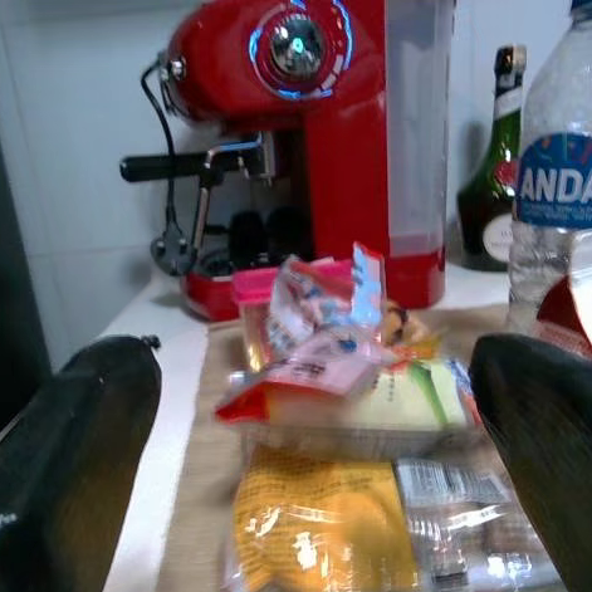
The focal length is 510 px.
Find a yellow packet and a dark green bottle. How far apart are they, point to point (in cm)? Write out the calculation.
Yellow packet: pixel (328, 534), depth ≈ 16.5 cm
Dark green bottle: pixel (493, 164), depth ≈ 53.6 cm
Gap across the image ≈ 30.5 cm
Depth gap = 53.6 - 16.5 = 37.1 cm
Distance = sqrt(gap across the image^2 + depth gap^2) = sqrt(30.5^2 + 37.1^2) = 48.0 cm
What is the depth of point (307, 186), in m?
0.46
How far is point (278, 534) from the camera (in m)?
0.17
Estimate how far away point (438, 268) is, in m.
0.46
